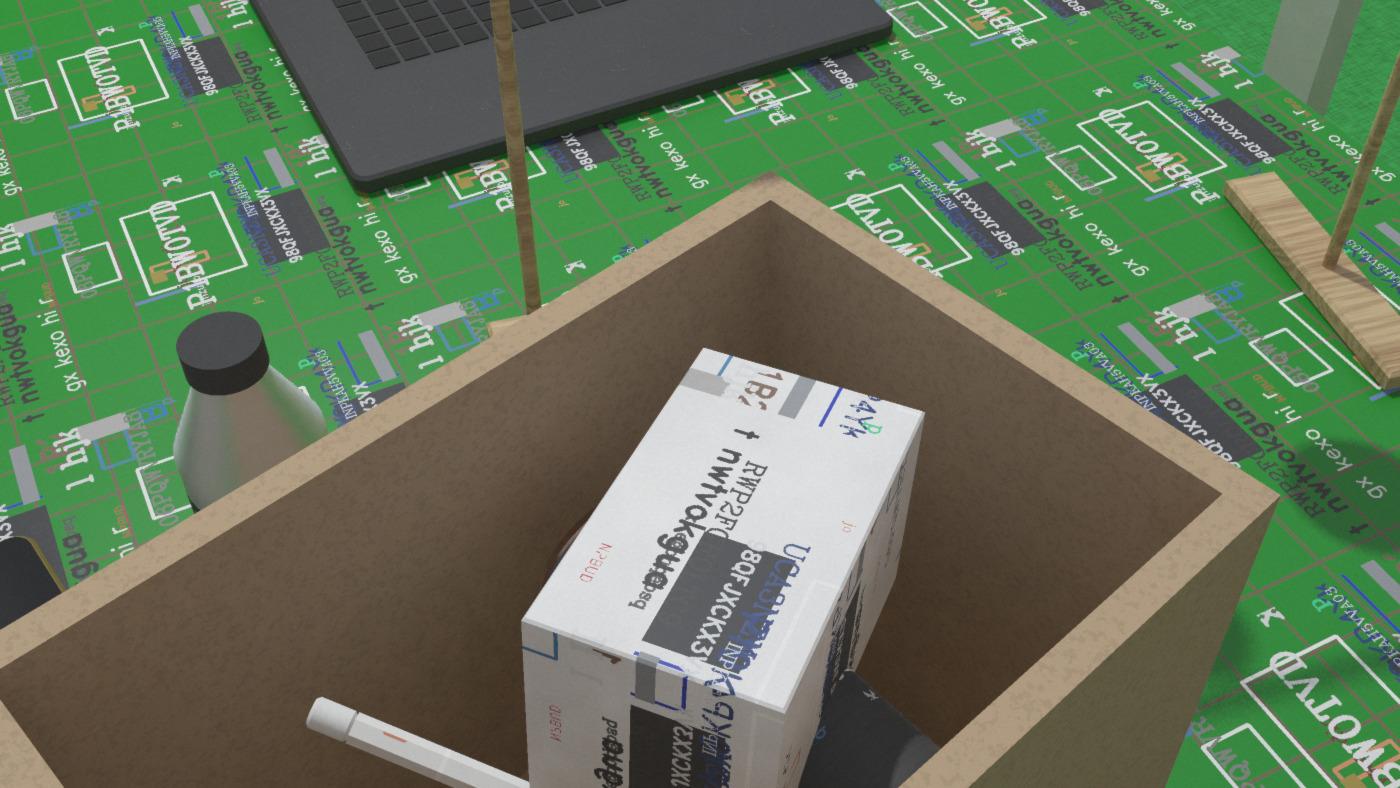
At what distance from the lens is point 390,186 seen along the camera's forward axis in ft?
2.891

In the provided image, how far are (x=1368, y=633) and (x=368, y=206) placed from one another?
1.809 feet

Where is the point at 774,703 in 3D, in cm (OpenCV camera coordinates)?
(1.8, 7.5, 38.1)

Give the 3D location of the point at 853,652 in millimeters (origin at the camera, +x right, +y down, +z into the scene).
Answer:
(46, 77, 466)

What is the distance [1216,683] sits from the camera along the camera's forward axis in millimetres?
650

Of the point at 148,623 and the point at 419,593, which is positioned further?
the point at 419,593

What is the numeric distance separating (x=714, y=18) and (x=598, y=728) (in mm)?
653

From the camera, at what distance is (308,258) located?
2.762 ft

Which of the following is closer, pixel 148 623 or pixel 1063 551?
pixel 148 623

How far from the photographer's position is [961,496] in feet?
1.733

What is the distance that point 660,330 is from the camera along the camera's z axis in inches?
20.50

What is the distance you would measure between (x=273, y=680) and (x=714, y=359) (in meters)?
0.166

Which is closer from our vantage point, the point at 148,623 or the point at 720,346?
the point at 148,623

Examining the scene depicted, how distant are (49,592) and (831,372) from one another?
0.363 meters

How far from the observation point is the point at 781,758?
1.292 ft

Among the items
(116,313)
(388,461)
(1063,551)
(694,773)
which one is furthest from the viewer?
(116,313)

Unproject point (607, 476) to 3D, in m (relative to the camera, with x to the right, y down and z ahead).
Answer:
(-0.032, 0.029, 0.546)

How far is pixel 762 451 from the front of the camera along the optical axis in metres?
0.449

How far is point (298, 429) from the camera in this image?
0.580 meters

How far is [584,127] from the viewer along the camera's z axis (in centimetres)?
91.7

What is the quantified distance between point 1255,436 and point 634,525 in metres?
0.428

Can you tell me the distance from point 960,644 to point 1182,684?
113 millimetres

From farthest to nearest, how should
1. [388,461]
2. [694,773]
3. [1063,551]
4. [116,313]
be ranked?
[116,313]
[1063,551]
[388,461]
[694,773]
